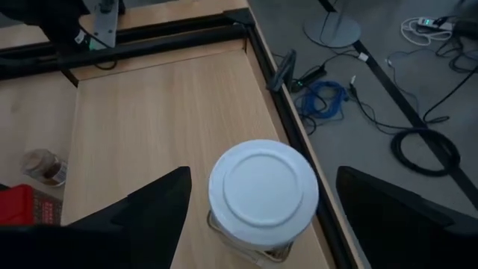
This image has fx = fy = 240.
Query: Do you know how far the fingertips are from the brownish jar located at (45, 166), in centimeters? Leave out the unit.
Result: 35.9
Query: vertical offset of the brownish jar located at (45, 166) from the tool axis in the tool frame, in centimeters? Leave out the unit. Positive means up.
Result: -10.0
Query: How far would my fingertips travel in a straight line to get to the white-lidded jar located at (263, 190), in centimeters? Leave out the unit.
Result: 1.2
